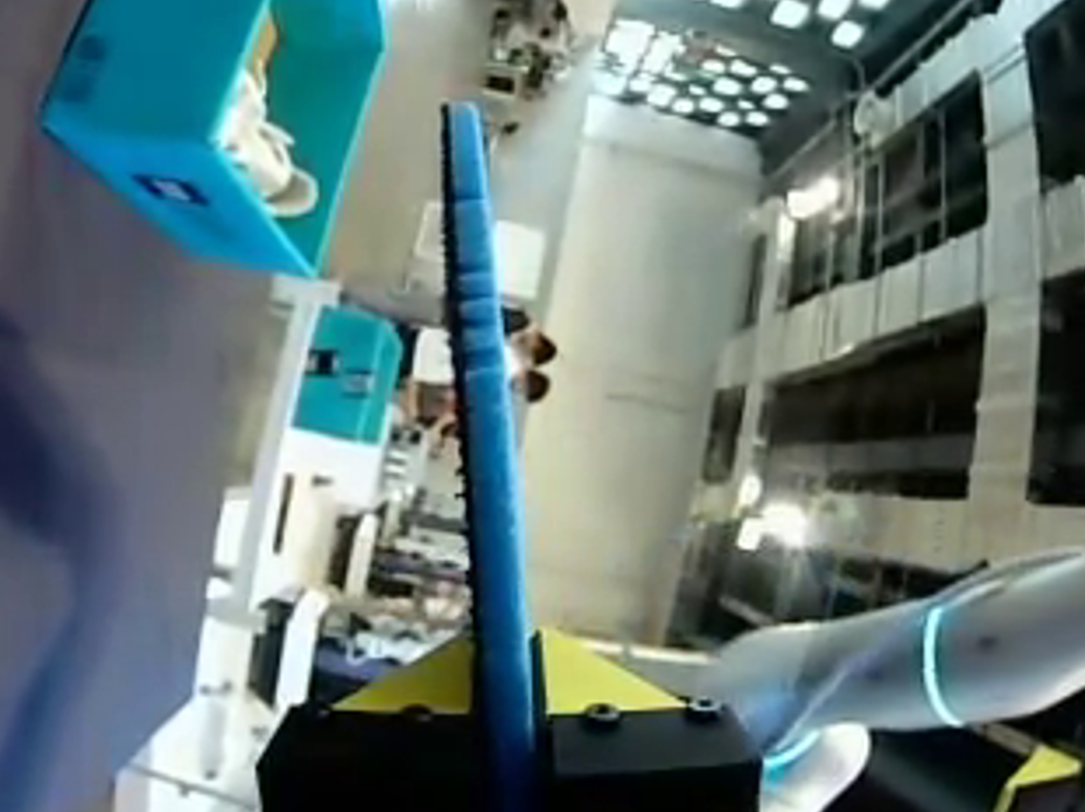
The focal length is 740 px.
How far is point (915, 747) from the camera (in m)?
4.57
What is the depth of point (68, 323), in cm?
51.0
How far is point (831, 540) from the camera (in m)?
6.68
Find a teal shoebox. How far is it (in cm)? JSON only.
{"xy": [351, 383], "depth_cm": 161.4}
